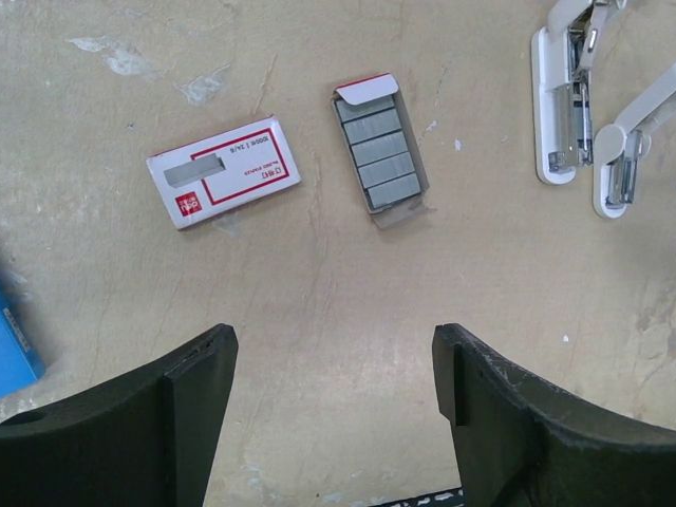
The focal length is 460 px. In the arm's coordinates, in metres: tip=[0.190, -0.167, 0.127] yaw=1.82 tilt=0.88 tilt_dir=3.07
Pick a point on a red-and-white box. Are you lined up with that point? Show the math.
Red-and-white box: pixel (227, 169)
Going straight down, the gripper lands at: (276, 300)
Gap right in the image: about -0.028 m
Gap up in the image: about 0.069 m
Image right, in the arm's axes = (cos(yaw), sin(yaw)) = (cos(1.82), sin(1.82)) = (-0.247, 0.969)
Image up, in the arm's axes = (-sin(yaw), cos(yaw)) = (-0.969, -0.247)
Move = gap right * image right + gap up * image up = -0.028 * (-0.247, 0.969) + 0.069 * (-0.969, -0.247) = (-0.060, -0.044) m
Target = tip + move = (0.190, -0.167) + (-0.060, -0.044) = (0.130, -0.211) m
Distance to move = sqrt((-0.060)^2 + (-0.044)^2) = 0.074 m
Lined up (within 0.02 m)? 0.074 >= 0.02, so no
